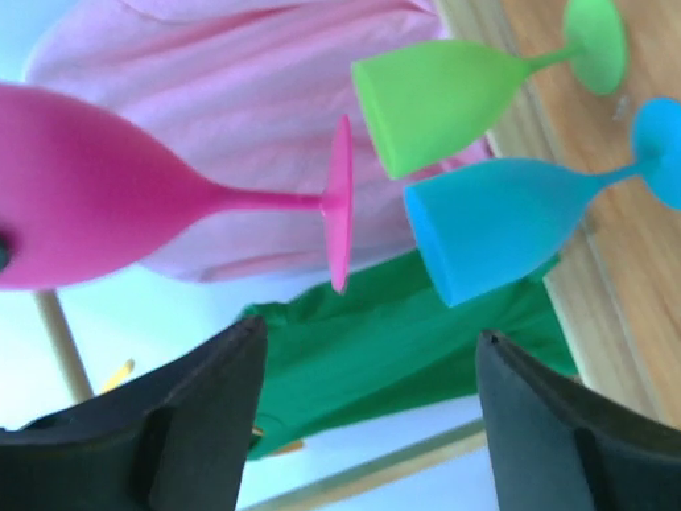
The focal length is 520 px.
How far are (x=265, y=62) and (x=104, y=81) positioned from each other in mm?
152

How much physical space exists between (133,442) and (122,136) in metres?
0.15

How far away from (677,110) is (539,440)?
288 millimetres

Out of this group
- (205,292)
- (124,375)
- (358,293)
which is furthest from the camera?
(205,292)

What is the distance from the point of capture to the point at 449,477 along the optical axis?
711 millimetres

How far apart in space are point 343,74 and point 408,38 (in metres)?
0.08

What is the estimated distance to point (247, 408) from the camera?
0.418 ft

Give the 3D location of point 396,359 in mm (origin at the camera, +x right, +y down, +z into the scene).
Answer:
(60, 111, 545)

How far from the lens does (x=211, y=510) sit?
0.333 feet

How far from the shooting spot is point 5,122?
167mm

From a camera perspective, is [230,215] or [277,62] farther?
[230,215]

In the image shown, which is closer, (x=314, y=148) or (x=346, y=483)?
(x=346, y=483)

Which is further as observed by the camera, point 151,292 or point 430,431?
point 151,292

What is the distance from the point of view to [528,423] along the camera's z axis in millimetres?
92

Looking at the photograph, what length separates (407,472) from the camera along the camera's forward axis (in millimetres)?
553

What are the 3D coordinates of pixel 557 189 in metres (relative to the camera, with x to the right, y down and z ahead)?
(0.126, -0.038, 0.293)

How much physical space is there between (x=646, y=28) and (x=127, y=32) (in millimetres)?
412

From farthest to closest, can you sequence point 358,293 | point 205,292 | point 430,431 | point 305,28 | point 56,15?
point 205,292 > point 430,431 > point 56,15 > point 305,28 > point 358,293

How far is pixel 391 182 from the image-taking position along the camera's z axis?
668mm

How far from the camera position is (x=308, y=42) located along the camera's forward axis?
51.6 cm

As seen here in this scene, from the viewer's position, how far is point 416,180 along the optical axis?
0.66 metres

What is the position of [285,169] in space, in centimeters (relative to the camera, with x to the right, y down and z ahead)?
(-6.7, -10.5, 64.3)

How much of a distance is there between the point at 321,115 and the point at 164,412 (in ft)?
1.81
